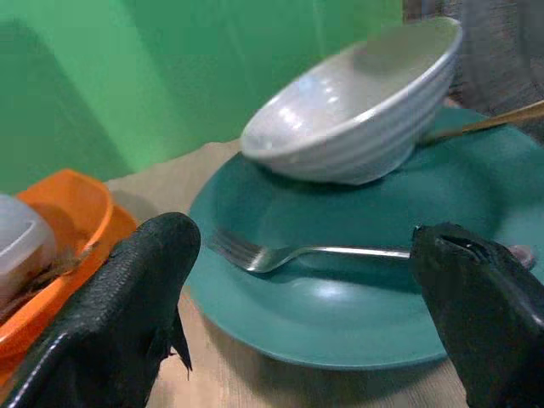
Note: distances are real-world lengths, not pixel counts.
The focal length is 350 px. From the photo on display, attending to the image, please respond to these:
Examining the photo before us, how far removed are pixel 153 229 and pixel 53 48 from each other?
0.322 metres

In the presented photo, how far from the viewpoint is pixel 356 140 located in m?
0.190

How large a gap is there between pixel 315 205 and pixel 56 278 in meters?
0.165

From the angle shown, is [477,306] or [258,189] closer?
[477,306]

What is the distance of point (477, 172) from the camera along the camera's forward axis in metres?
0.207

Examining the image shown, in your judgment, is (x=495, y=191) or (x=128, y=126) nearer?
(x=495, y=191)

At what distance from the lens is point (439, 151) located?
0.231 meters

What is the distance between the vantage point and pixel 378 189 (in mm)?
231

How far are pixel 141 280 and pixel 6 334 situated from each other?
14.1 cm

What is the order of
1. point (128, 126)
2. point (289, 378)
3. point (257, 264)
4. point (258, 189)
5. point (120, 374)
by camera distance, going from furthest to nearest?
point (128, 126) → point (258, 189) → point (257, 264) → point (289, 378) → point (120, 374)

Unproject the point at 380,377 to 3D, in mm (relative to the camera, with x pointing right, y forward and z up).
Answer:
(46, 148, -75)

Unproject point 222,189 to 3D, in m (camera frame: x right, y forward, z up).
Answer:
(-0.039, 0.258, 0.011)

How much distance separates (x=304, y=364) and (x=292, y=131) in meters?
0.177

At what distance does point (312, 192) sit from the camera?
253 mm

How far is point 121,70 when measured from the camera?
0.329 meters

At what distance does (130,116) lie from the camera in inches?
13.99

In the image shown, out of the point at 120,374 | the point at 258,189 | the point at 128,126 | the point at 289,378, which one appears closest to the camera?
the point at 120,374

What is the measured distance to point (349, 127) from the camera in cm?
18.4

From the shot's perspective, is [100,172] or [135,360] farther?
[100,172]

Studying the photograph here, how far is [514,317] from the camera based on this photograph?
61mm

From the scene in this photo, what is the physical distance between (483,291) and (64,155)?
1.349 ft

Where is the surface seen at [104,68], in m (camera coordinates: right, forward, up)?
(-0.162, 0.326, 0.130)

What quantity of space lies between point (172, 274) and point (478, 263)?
6.7 centimetres
